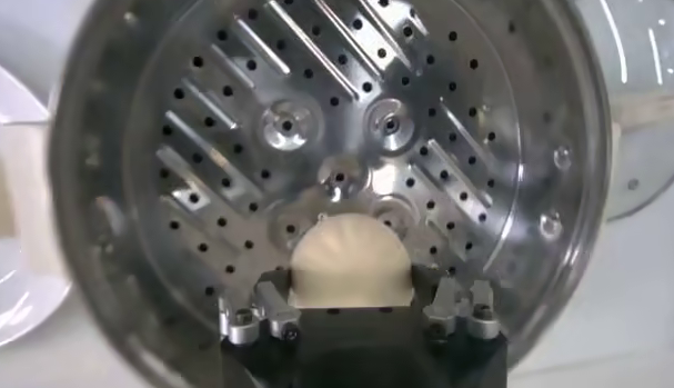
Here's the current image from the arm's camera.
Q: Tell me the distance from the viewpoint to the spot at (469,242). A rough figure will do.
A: About 27 centimetres
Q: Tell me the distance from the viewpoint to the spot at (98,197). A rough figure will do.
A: About 20 centimetres
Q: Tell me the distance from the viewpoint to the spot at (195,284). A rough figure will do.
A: About 25 centimetres
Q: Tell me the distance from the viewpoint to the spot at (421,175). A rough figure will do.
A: About 26 centimetres
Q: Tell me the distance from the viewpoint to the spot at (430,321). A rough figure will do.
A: About 15 centimetres
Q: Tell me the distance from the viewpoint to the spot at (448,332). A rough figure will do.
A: About 15 centimetres
